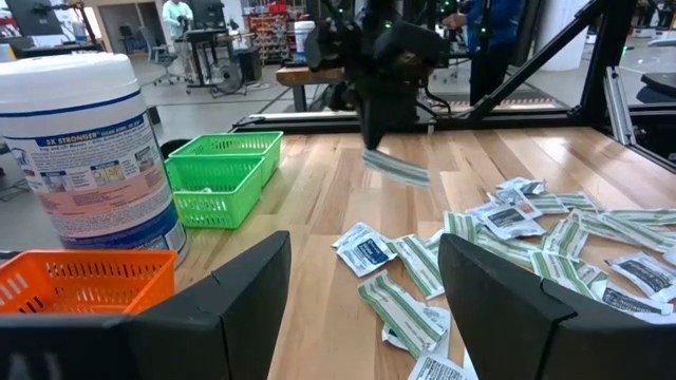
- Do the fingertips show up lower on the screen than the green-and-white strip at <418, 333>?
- No.
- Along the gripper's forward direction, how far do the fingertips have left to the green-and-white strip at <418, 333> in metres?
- The green-and-white strip at <418, 333>: 0.123 meters.
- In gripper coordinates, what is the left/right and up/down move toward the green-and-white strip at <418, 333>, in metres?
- Move the gripper 0.052 meters right and 0.144 meters down.
